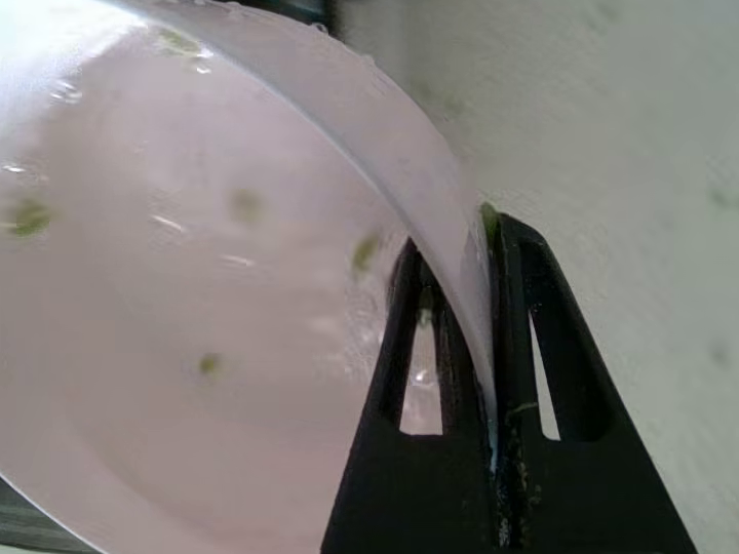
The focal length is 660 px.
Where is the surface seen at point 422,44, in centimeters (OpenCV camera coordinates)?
(3.3, -14.4, 40.5)

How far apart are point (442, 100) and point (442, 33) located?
0.040 m

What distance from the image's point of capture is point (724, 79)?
34.7 cm

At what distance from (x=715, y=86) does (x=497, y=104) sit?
123mm

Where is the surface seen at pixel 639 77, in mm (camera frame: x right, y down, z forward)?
(154, -114, 363)

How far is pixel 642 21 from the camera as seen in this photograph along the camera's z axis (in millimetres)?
356

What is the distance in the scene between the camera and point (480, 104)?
400 millimetres

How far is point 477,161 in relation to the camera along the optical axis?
408 mm

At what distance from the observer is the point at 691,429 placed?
39.2 cm

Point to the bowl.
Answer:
(114, 305)

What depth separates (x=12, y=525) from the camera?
0.358 metres

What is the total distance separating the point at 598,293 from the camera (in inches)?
15.70

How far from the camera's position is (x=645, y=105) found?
0.366 m
